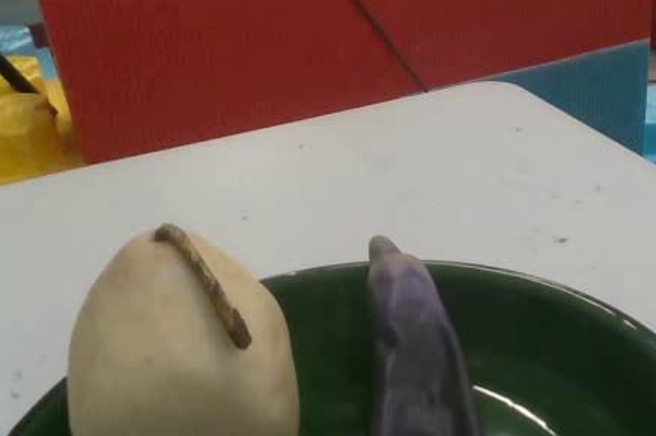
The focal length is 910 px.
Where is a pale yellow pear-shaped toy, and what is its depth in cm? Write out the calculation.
Location: (185, 376)
Endpoints: (68, 375), (295, 375)
Apparent size = 295 - 68 = 227 px
Physical size ≈ 6.5 cm
Depth = focal length · physical size / apparent size = 910 · 6.5 / 227 = 26.1 cm
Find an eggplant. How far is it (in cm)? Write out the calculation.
Location: (419, 414)
Endpoints: (372, 415), (474, 409)
Apparent size = √((474 - 372)² + (415 - 409)²) = 102 px
Physical size ≈ 3.1 cm
Depth = focal length · physical size / apparent size = 910 · 3.1 / 102 = 27.7 cm
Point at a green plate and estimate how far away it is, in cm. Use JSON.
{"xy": [637, 387], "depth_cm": 29.7}
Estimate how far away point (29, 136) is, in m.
0.788
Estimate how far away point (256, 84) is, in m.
0.824
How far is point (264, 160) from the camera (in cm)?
54.2
